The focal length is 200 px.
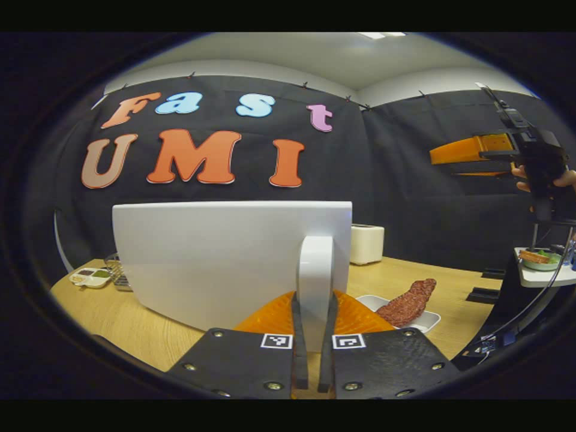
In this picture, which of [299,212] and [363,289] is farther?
[363,289]

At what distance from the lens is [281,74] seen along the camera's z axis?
4.253 feet

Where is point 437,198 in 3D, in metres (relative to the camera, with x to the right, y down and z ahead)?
(0.787, -0.108, 0.788)

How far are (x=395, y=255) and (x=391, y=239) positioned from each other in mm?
107

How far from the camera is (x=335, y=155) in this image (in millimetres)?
1023

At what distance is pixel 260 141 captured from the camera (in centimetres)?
83.0

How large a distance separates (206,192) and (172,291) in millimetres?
631

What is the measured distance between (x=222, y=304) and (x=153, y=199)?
2.328 ft

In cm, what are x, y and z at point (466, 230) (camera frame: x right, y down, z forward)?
(92.5, 8.1, 67.6)

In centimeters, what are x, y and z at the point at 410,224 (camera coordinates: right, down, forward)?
(64.8, 5.1, 86.8)

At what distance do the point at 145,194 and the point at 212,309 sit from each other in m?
0.720

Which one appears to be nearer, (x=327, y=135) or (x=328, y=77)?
(x=327, y=135)

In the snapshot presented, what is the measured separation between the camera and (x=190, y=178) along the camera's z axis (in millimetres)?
712

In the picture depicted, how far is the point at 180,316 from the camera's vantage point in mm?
191

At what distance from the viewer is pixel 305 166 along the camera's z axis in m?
0.939

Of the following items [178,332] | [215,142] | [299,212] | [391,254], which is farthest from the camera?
[391,254]

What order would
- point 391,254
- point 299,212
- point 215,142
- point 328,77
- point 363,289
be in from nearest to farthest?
point 299,212 < point 363,289 < point 215,142 < point 391,254 < point 328,77

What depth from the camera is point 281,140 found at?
2.867ft

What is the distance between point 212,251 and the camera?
164mm

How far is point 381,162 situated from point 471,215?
2.305 feet

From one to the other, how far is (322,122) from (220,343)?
3.879ft

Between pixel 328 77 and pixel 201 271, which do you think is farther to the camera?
pixel 328 77

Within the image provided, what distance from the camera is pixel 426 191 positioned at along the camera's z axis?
804mm
